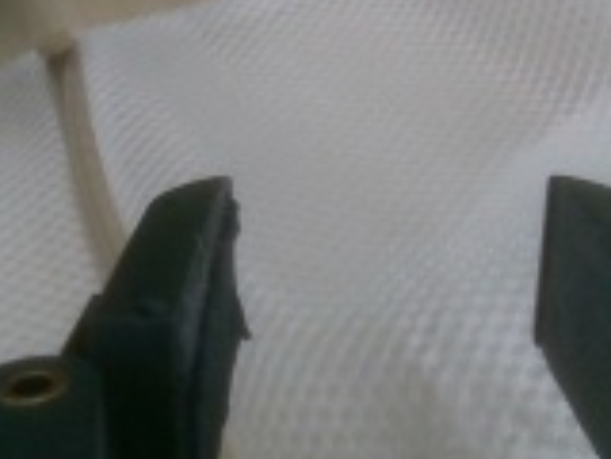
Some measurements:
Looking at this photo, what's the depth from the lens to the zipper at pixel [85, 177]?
226 millimetres
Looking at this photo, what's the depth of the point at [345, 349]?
188 millimetres
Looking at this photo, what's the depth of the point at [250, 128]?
234 millimetres
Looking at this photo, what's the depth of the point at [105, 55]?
253 millimetres
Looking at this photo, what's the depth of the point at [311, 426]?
180 millimetres
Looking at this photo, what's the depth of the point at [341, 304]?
196 millimetres
